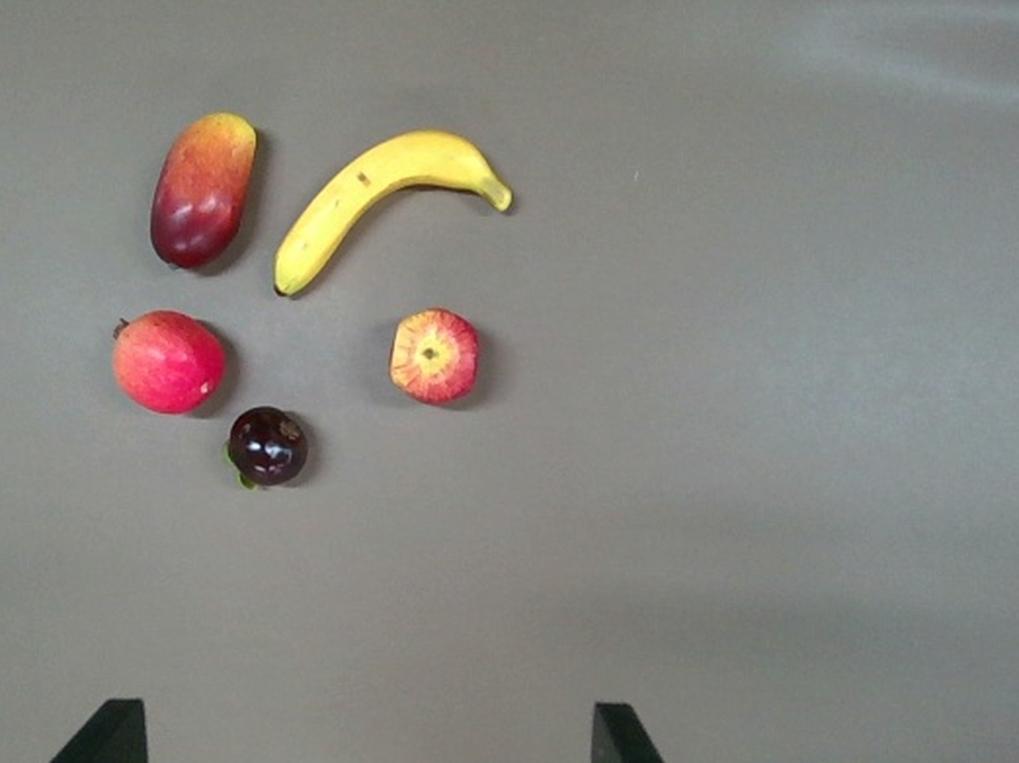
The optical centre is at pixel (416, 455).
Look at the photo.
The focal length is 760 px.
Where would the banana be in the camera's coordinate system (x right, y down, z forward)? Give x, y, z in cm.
[0.0, -21.9, 55.9]

